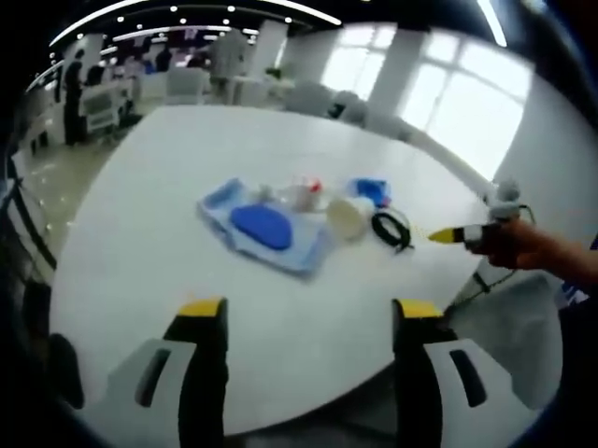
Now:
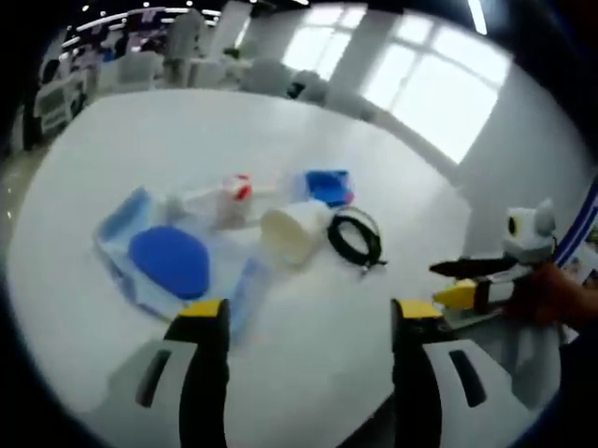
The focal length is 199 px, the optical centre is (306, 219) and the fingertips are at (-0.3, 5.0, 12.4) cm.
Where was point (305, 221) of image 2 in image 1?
[360, 209]
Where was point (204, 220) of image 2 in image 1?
[285, 205]
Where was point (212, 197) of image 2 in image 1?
[295, 188]
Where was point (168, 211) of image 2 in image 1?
[260, 195]
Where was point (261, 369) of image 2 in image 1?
[324, 300]
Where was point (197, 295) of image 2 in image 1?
[284, 247]
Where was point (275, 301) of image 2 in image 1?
[335, 260]
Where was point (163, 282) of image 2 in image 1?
[260, 238]
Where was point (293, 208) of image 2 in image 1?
[352, 200]
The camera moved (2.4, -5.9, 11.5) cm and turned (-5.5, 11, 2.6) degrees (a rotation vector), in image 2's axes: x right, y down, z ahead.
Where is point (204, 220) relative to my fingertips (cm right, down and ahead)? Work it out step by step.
In image 1: (285, 205)
Lens distortion: too large to triangulate
Depth by eye ≈ 23.1 cm
Right of the camera ≈ -13.2 cm
Down from the camera ≈ 0.2 cm
From the fingertips = (right, down, depth) - fingertips = (-13.2, 0.2, 23.1) - (-0.3, 5.0, 12.4) = (-12.9, -4.8, 10.7) cm
If I closed now, would that point be between the fingertips? no
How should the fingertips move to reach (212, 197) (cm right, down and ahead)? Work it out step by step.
In image 1: (295, 188)
Lens distortion: too large to triangulate
Depth by eye ≈ 22.4 cm
Right of the camera ≈ -11.6 cm
Down from the camera ≈ -2.7 cm
From the fingertips = (right, down, depth) - fingertips = (-11.6, -2.7, 22.4) - (-0.3, 5.0, 12.4) = (-11.3, -7.7, 10.0) cm
If I closed now, would that point be between the fingertips? no
